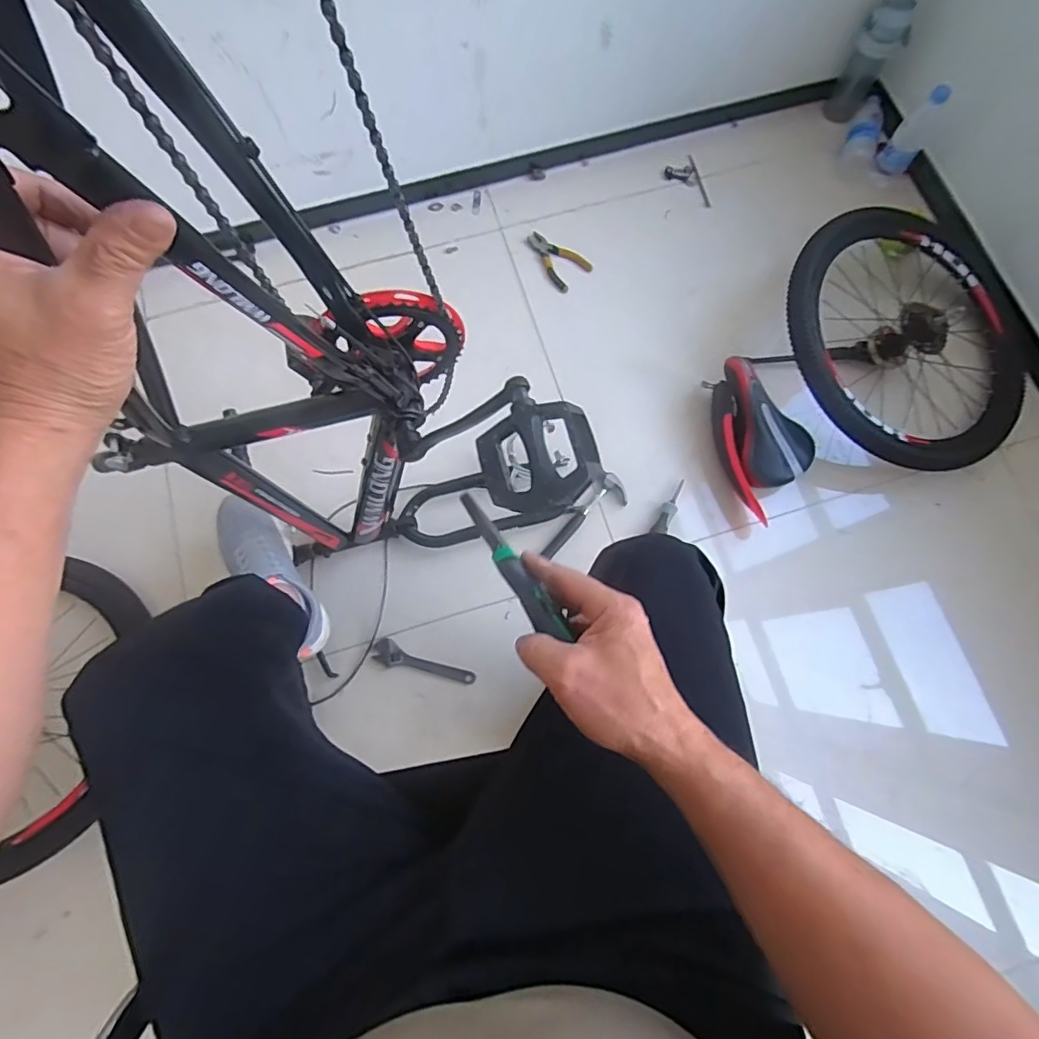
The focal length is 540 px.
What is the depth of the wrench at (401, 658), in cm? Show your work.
Edge pixels: (373, 645), (470, 684)
Actual span across the line of sight ~ 19.2 cm
Span in pixels = sqrt((470 - 373)**2 + (684 - 645)**2) = 105 px
Distance from the camera = focal length * actual span / span in pixels = 540 * 19.2 / 105 = 98.7 cm
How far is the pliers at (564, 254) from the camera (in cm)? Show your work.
Edge pixels: (526, 239), (568, 290)
Actual span across the line of sight ~ 14.7 cm
Span in pixels = sqrt((568 - 526)**2 + (290 - 239)**2) = 66 px
Distance from the camera = focal length * actual span / span in pixels = 540 * 14.7 / 66 = 120.3 cm
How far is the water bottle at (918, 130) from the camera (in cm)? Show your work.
Edge pixels: (948, 85), (883, 174)
Actual span across the line of sight ~ 23.4 cm
Span in pixels = sqrt((948 - 883)**2 + (174 - 85)**2) = 110 px
Distance from the camera = focal length * actual span / span in pixels = 540 * 23.4 / 110 = 114.9 cm
